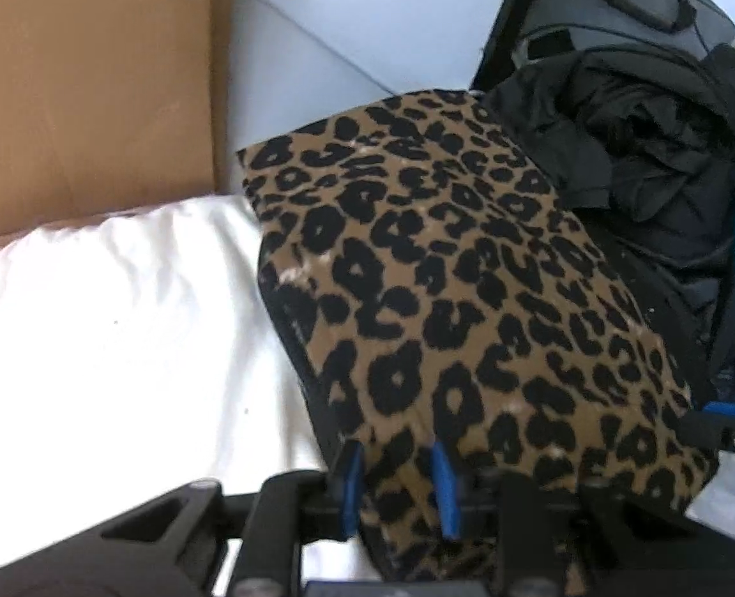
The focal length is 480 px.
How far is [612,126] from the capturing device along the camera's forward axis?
1.121 ft

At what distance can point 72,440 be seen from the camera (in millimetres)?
204

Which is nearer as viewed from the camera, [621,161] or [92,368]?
[92,368]

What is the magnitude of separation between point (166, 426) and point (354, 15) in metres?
0.285

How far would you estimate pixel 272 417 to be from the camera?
22.5 centimetres

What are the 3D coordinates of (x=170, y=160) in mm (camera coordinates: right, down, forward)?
(-143, -101, 314)

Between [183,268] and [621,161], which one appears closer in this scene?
[183,268]

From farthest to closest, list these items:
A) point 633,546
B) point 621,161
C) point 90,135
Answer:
point 621,161 → point 90,135 → point 633,546

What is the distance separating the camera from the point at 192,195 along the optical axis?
34.5 centimetres

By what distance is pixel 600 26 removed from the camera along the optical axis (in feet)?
1.631

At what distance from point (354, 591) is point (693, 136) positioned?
0.419 meters

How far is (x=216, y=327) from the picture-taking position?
0.828ft

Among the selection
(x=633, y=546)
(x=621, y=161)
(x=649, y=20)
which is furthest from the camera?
(x=649, y=20)

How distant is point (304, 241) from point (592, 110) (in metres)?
0.279

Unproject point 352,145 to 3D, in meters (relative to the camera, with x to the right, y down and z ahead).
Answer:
(-0.011, -0.100, 0.299)

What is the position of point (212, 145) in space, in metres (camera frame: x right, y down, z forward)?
(-0.111, -0.109, 0.314)

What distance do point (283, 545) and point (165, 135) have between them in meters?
0.299

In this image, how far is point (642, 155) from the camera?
0.334 metres

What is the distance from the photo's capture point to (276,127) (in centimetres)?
33.9

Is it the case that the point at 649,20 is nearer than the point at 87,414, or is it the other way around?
the point at 87,414

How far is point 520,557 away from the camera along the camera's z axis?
2.50 inches

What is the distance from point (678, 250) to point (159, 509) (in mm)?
394

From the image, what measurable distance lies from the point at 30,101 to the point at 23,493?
237 mm
